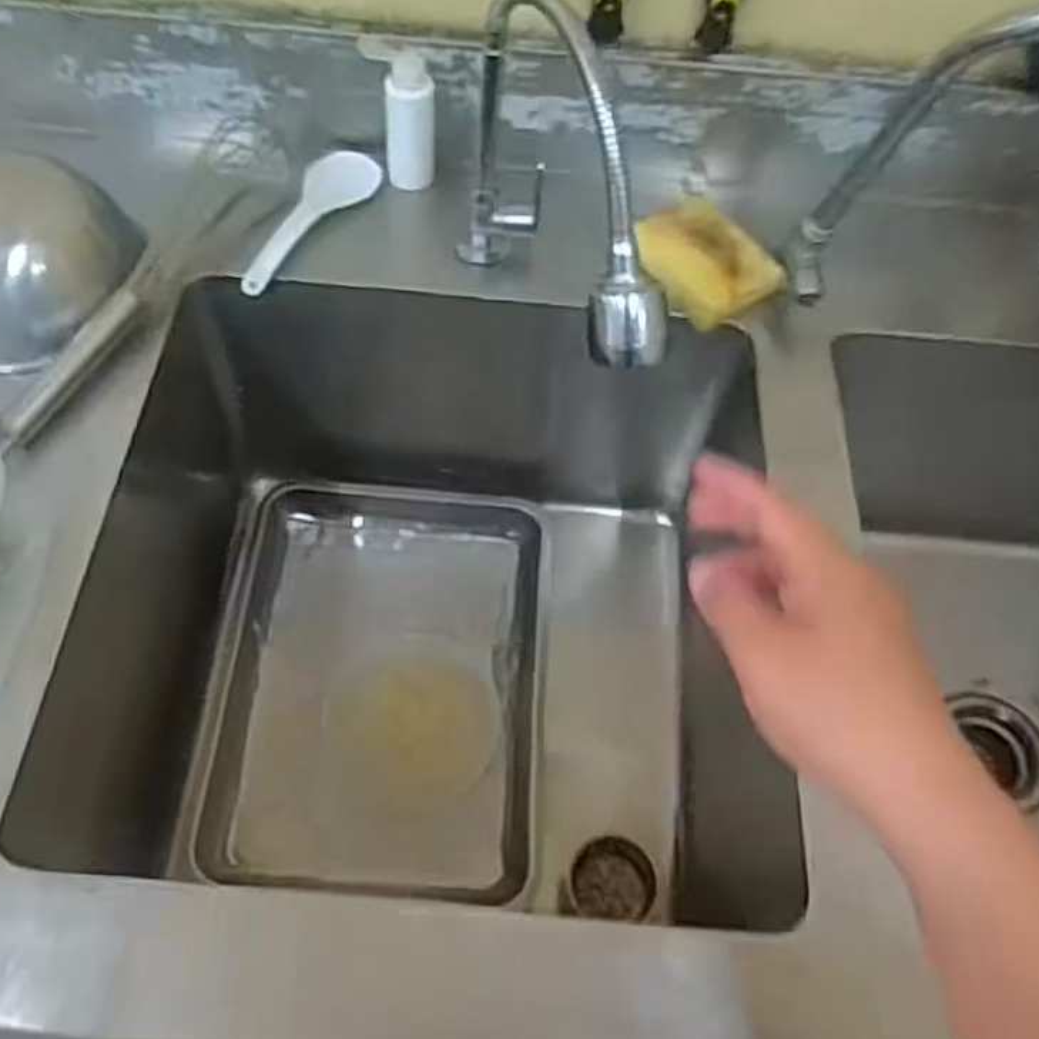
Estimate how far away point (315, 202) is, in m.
0.799
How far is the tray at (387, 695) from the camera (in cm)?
89.5
